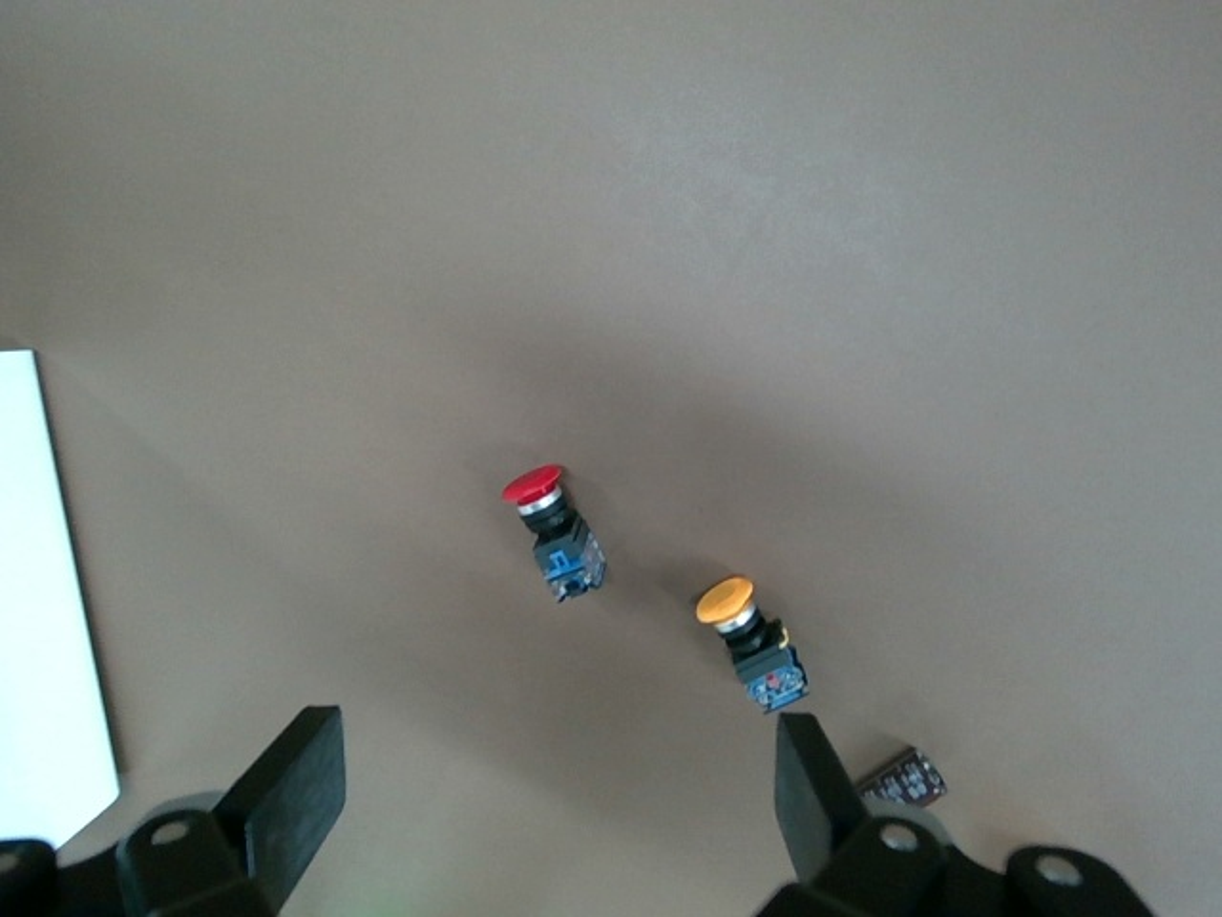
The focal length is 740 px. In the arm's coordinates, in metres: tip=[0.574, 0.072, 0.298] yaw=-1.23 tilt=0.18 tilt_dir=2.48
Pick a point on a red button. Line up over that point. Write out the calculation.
Red button: at (550, 520)
Where the gripper would land: (666, 455)
Gap right in the picture ≈ -0.066 m
Gap up in the picture ≈ -0.034 m
Picture right, in the arm's axes = (cos(yaw), sin(yaw)) = (cos(-1.23), sin(-1.23)) = (0.334, -0.942)
Picture up, in the arm's axes = (-sin(yaw), cos(yaw)) = (0.942, 0.334)
Move = gap right × picture right + gap up × picture up = -0.066 × (0.334, -0.942) + (-0.034) × (0.942, 0.334) = (-0.054, 0.051) m
Goal = tip + move = (0.574, 0.072) + (-0.054, 0.051) = (0.520, 0.123) m
Length of the move = √((-0.054)² + 0.051²) = 0.074 m
Lined up already (within 0.02 m)? 0.074 ≥ 0.02, so no
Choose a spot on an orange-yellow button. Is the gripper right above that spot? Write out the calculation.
Orange-yellow button: at (749, 631)
Where the gripper would land: (666, 455)
Gap right in the picture ≈ 0.052 m
Gap up in the picture ≈ -0.103 m
Picture right, in the arm's axes = (cos(yaw), sin(yaw)) = (cos(-1.23), sin(-1.23)) = (0.334, -0.942)
Picture up, in the arm's axes = (-sin(yaw), cos(yaw)) = (0.942, 0.334)
Move = gap right × picture right + gap up × picture up = 0.052 × (0.334, -0.942) + (-0.103) × (0.942, 0.334) = (-0.080, -0.083) m
Goal = tip + move = (0.574, 0.072) + (-0.080, -0.083) = (0.494, -0.011) m
Length of the move = √((-0.080)² + (-0.083)²) = 0.115 m
Lined up (within 0.02 m)? 0.115 ≥ 0.02, so no
